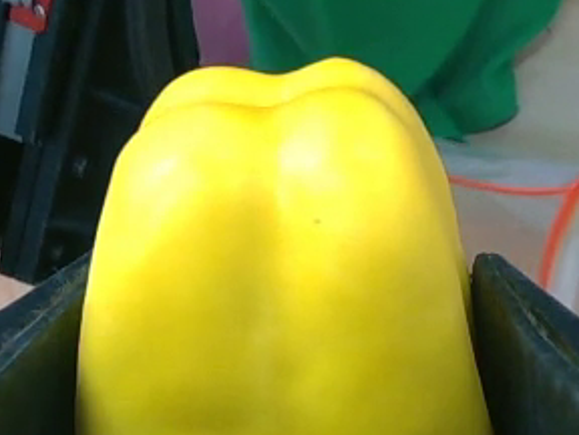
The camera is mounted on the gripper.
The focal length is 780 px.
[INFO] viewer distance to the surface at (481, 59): 50.5 cm
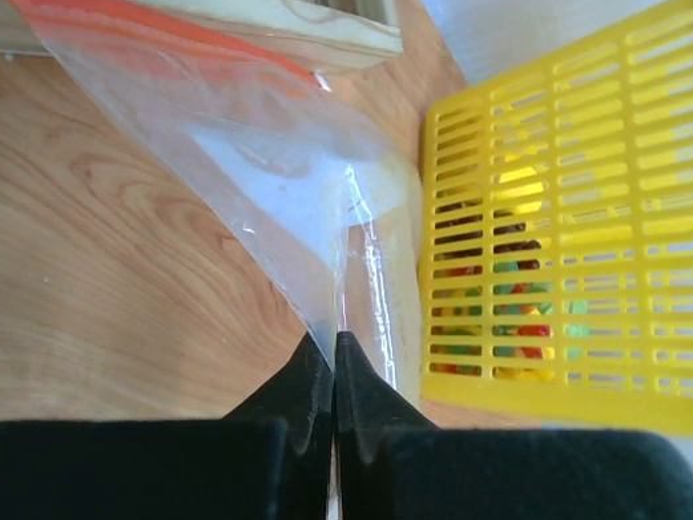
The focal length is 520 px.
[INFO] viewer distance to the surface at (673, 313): 29.6 cm
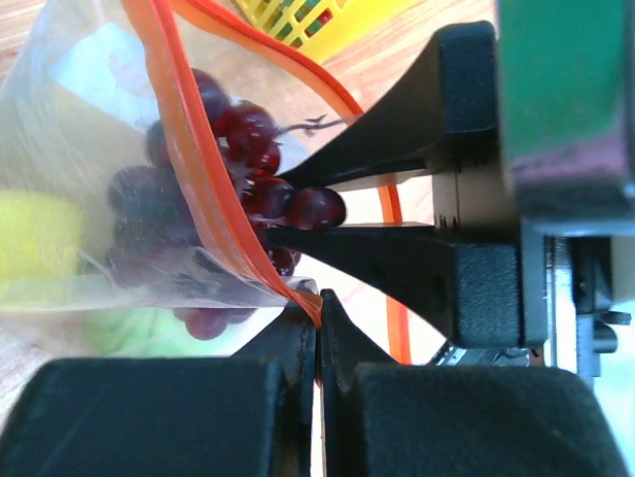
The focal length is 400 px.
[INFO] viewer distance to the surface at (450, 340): 8.1 cm
